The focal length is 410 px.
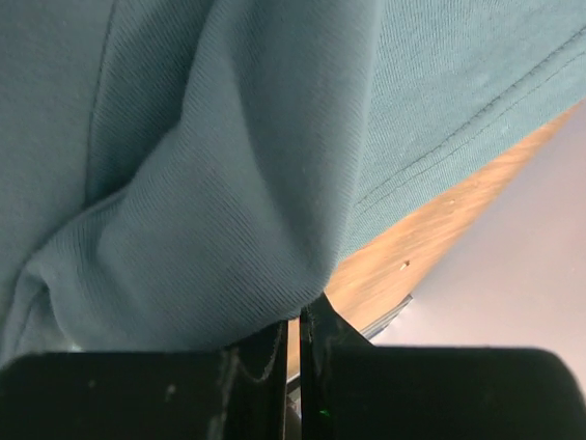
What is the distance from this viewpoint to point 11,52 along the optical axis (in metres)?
0.07

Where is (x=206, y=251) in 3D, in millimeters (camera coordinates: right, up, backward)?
(-18, -7, -86)

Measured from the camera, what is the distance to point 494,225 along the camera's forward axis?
0.51 metres

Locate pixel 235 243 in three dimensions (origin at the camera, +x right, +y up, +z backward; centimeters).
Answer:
(-1.2, -0.5, -8.5)

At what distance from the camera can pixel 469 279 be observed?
55.5cm

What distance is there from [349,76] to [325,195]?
2.5 centimetres

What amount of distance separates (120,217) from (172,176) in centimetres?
1.7

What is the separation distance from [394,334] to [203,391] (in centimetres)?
68.8

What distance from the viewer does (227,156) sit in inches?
3.29

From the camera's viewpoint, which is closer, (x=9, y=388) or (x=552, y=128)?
(x=9, y=388)

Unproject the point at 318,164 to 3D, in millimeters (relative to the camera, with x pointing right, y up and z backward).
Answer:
(5, 12, -85)

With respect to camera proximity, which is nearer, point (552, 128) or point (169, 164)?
point (169, 164)

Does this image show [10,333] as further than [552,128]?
No

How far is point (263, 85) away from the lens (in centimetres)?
8.3

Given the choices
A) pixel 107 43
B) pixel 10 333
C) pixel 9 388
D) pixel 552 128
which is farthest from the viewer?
pixel 552 128

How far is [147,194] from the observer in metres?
0.09

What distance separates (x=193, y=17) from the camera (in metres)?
0.08

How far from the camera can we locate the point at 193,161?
84mm

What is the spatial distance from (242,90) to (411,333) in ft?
2.08

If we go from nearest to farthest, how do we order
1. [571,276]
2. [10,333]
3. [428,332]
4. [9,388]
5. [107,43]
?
1. [9,388]
2. [107,43]
3. [10,333]
4. [571,276]
5. [428,332]

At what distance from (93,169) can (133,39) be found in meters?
0.03

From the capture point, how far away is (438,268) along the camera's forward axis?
0.58 meters
